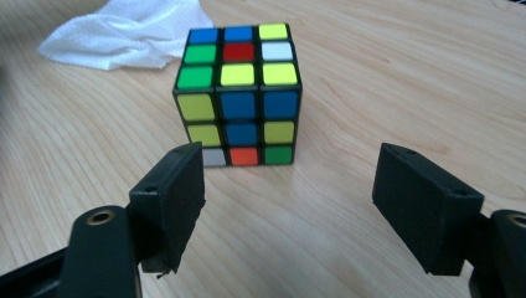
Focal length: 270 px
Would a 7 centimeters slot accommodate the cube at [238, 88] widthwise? yes
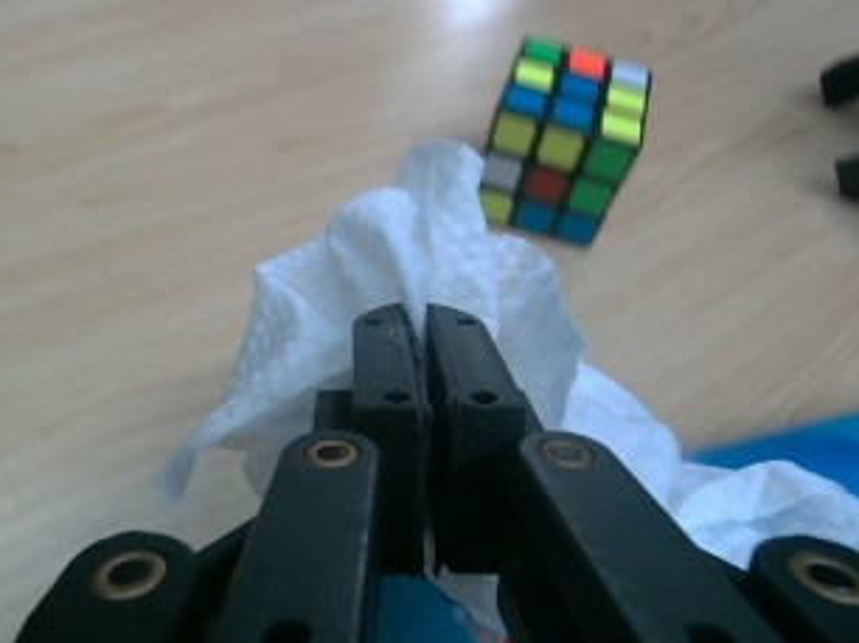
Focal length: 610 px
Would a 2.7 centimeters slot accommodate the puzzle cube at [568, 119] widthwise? no
